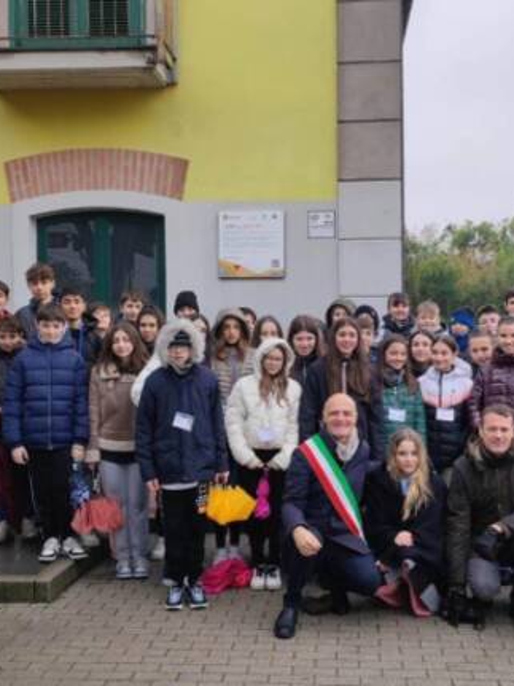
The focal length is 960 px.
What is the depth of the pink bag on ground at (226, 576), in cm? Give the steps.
Opposite edges: (201, 580), (251, 569)
Physical size ≈ 34.5 cm
Apparent size = √((251 - 201)² + (580 - 569)²) = 51 px
Distance = focal length · physical size / apparent size = 960 · 34.5 / 51 = 649.4 cm
